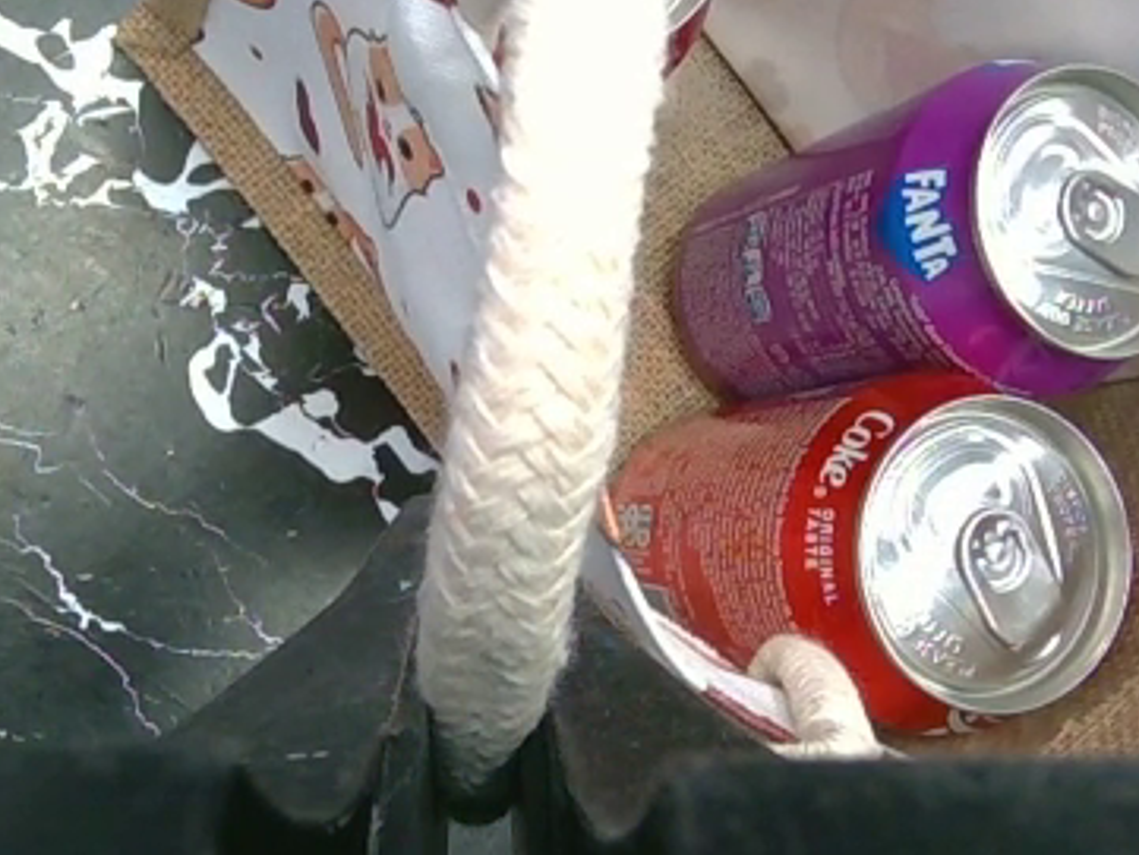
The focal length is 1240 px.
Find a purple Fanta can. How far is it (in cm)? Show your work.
Pixel: (1004, 231)
Endpoints: (944, 83), (944, 364)
Apparent size = 364 - 83 = 281 px
Actual size: about 5.2 cm
Depth = focal length * actual size / apparent size = 1240 * 5.2 / 281 = 22.9 cm
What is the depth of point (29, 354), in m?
0.271
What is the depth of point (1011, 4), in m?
0.267
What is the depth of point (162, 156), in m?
0.283
